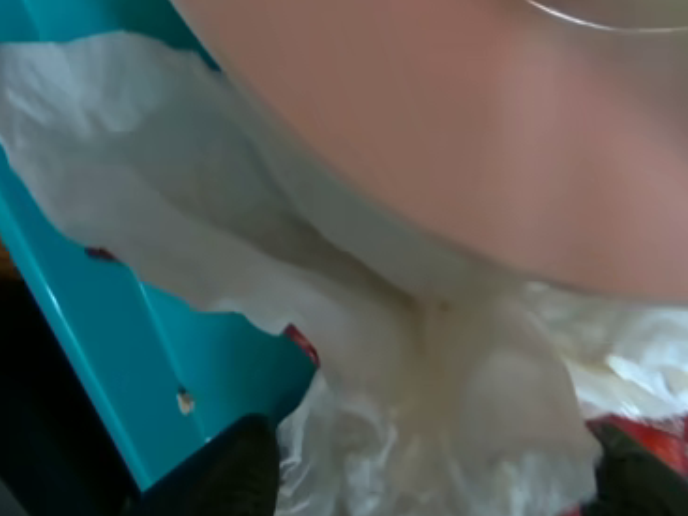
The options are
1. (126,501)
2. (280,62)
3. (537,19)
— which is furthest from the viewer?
(126,501)

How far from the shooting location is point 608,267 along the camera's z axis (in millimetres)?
65

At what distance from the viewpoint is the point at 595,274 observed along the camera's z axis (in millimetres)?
65

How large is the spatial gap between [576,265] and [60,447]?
149 mm

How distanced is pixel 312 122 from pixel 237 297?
0.044 meters

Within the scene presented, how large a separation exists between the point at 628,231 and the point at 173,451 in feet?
0.524

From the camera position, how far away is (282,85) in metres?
0.062

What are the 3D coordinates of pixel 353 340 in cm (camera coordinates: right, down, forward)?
(0.2, 1.3, 10.0)

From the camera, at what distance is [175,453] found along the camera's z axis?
0.191 meters

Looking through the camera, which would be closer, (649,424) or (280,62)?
(280,62)

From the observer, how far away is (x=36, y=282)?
14.3cm

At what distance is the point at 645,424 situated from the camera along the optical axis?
0.116 meters

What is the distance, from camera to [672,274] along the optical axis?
63 mm

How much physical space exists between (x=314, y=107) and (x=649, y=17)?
6.0cm

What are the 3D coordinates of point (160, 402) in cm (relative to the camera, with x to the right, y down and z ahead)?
(-5.0, 4.0, 17.9)

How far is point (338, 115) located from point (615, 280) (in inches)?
1.39

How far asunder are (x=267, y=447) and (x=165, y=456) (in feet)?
0.346

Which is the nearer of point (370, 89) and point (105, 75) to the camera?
point (370, 89)

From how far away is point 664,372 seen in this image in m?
0.107

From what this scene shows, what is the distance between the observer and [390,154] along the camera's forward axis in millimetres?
65

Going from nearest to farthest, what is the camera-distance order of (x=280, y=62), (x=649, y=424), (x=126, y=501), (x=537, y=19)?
1. (x=280, y=62)
2. (x=537, y=19)
3. (x=649, y=424)
4. (x=126, y=501)

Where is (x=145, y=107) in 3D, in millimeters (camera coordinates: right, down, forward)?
(-29, -23, 95)
